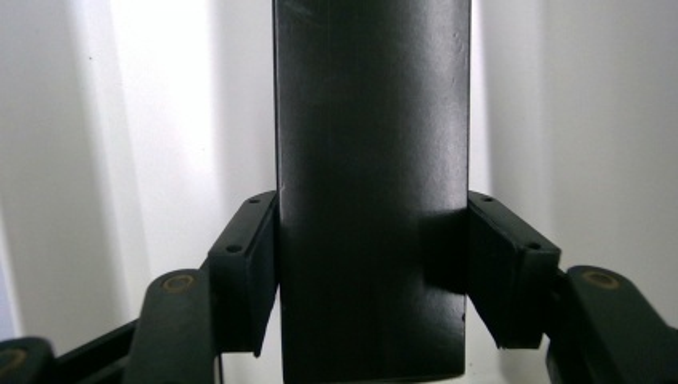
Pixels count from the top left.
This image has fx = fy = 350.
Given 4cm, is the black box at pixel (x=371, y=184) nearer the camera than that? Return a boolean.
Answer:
false
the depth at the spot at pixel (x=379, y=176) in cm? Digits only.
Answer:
7.2
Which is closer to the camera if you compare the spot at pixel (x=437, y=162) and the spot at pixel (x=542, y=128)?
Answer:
spot at pixel (x=437, y=162)
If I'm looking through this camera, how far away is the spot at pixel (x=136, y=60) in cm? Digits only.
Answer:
12.8
